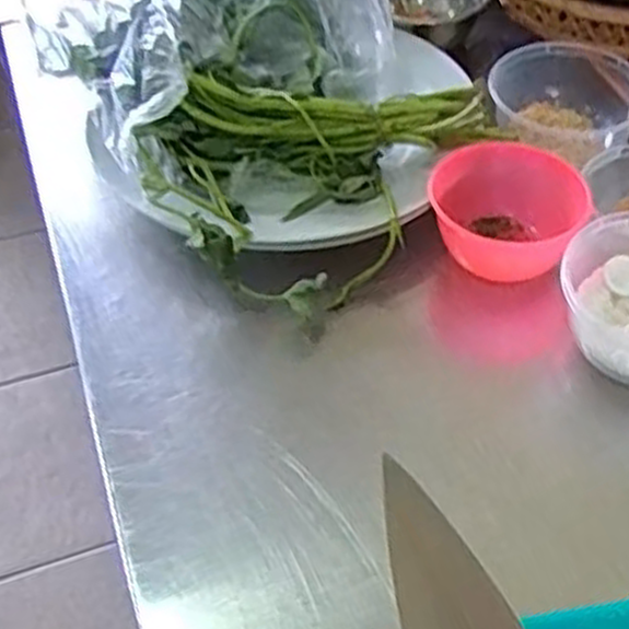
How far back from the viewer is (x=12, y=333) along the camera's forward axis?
70.24 inches

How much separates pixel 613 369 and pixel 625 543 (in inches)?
4.70

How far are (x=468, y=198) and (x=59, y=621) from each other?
3.392 ft

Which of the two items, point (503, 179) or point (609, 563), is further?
point (503, 179)

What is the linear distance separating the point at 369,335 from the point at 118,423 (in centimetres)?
15.9

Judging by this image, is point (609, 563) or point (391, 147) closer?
point (609, 563)

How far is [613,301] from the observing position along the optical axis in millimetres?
526

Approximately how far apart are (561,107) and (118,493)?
0.438m

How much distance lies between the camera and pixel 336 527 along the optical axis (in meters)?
0.485

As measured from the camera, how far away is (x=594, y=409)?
20.87 inches

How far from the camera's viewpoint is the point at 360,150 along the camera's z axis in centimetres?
61.7

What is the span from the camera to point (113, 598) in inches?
53.30

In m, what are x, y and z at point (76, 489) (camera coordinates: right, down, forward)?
(-0.384, 0.297, 1.513)

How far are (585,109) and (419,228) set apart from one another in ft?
0.607

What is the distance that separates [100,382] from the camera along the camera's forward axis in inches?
21.58

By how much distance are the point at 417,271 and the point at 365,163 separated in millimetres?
80

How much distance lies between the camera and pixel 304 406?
522 millimetres

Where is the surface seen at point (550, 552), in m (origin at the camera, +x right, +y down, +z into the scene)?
(0.148, 0.149, 0.515)

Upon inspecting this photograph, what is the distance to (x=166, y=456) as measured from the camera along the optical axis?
1.662 ft

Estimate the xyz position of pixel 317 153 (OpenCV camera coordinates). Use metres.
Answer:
(0.007, -0.107, 0.623)
